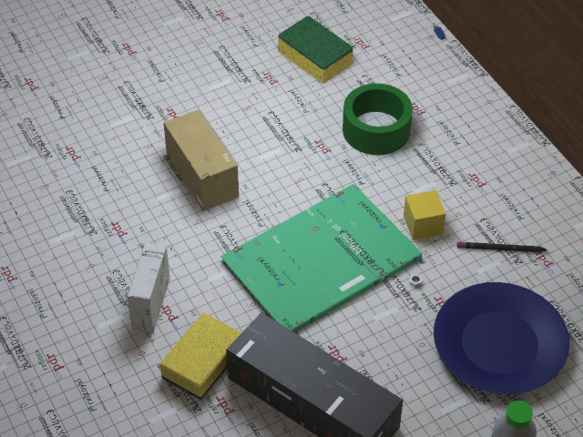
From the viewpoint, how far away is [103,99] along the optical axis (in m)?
2.07

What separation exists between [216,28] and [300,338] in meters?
0.66

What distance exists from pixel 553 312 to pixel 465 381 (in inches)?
6.51

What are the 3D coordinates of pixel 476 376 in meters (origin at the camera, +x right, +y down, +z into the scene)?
(0.237, 0.202, 1.743)

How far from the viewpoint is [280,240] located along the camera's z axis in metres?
1.88

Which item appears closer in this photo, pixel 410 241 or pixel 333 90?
pixel 410 241

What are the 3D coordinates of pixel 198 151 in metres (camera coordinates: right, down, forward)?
(-0.131, -0.094, 1.912)

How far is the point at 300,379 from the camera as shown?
1675 millimetres

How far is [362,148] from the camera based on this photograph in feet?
6.56

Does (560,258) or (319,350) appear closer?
(319,350)

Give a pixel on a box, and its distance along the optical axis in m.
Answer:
(148,288), 1.754 m

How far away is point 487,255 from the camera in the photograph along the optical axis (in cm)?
188.4

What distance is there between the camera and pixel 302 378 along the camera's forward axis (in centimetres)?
167.6

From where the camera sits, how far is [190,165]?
6.230 feet

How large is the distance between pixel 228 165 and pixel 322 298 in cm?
23.4

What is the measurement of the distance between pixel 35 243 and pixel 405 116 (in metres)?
0.56

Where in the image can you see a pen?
(501, 247)

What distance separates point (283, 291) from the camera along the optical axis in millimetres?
1828

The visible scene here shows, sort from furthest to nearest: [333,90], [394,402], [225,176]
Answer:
[333,90] > [225,176] > [394,402]
